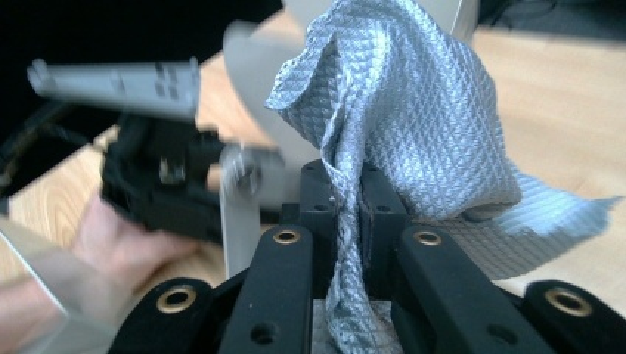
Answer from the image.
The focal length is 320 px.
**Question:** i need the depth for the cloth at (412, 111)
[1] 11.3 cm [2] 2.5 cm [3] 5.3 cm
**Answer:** [1]

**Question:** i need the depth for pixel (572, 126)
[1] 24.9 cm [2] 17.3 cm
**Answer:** [1]

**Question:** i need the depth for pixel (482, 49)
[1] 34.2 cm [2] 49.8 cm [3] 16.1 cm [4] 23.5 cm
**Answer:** [1]

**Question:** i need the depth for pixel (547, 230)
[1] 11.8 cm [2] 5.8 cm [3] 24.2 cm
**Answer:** [1]

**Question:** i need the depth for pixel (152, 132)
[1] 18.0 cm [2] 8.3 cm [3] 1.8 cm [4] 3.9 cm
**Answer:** [1]

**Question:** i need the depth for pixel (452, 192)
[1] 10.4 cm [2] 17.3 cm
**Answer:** [1]

